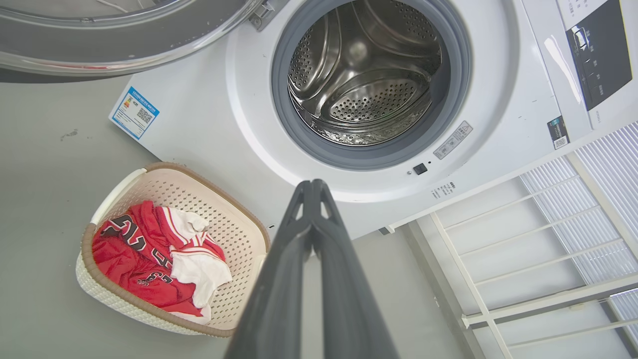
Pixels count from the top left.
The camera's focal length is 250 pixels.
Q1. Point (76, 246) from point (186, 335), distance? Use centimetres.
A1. 26.0

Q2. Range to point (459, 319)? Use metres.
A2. 1.457

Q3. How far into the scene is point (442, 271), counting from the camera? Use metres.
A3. 1.614

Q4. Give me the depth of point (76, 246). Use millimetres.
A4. 408

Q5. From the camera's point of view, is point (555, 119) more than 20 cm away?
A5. yes

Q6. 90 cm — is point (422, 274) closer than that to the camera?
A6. no

